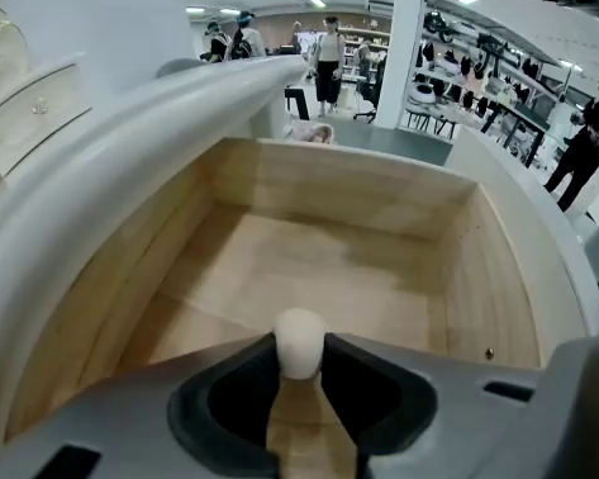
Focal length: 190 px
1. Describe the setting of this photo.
It is a bright indoor workspace with people, shelves and tables in the background.
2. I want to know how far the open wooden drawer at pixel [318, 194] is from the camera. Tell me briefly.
Somewhere near 7.1 inches.
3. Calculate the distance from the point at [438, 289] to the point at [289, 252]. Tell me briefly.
approx 5.6 inches
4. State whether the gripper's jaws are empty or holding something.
holding something
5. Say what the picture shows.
A gripper with black fingers holds a pale, rounded object over an open, empty wooden drawer, with people standing in a busy room beyond.
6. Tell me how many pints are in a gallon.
8 pints
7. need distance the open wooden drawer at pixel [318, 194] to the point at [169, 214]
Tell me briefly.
Straight line: 5.7 inches.
